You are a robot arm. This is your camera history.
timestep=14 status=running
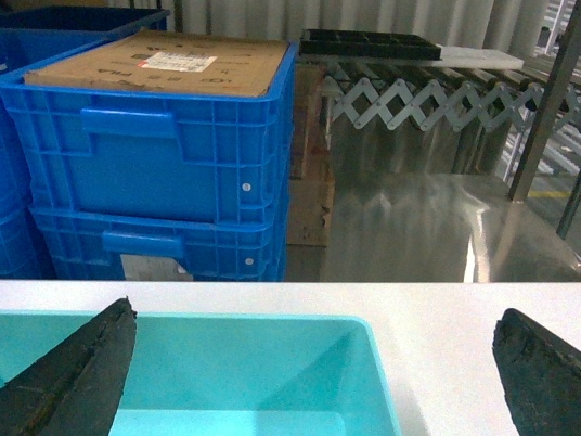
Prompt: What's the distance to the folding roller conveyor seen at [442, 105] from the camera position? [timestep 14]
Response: About 55.7 inches.

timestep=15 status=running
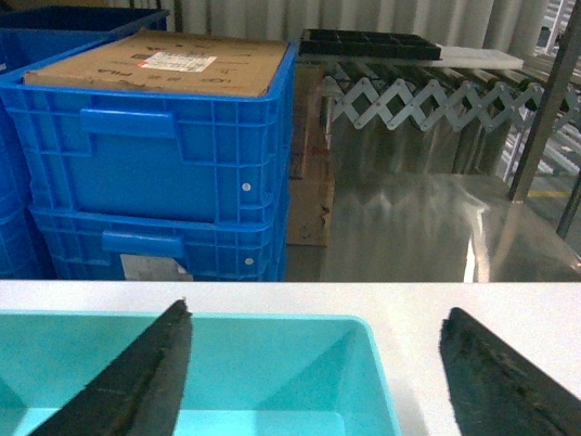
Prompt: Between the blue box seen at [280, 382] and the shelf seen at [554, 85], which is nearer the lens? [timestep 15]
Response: The blue box.

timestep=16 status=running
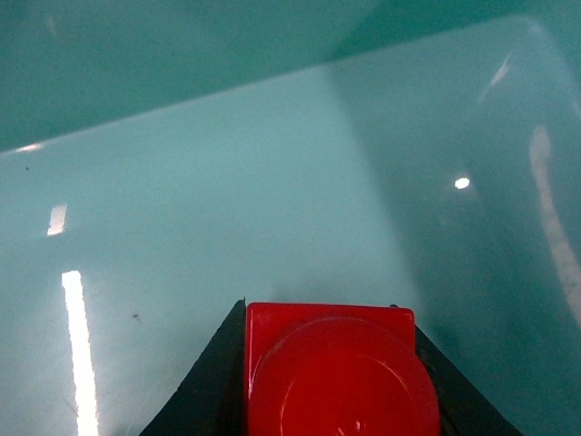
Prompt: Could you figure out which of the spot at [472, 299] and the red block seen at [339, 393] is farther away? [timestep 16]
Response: The spot at [472, 299].

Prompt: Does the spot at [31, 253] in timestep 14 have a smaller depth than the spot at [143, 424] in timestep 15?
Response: No.

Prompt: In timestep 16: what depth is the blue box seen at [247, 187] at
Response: About 5.4 inches.

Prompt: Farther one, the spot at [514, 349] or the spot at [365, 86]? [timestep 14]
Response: The spot at [365, 86].

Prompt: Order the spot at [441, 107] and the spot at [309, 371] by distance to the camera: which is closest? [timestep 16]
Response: The spot at [309, 371].

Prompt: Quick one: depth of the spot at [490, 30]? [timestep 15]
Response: About 75.2 inches.

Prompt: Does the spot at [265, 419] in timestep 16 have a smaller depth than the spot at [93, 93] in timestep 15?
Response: Yes.

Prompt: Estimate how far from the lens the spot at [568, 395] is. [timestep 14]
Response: About 3.2 inches.

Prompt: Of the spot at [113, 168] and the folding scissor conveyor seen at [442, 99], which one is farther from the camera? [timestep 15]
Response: The folding scissor conveyor seen at [442, 99].

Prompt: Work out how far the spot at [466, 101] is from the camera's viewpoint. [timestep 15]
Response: About 56.8 inches.

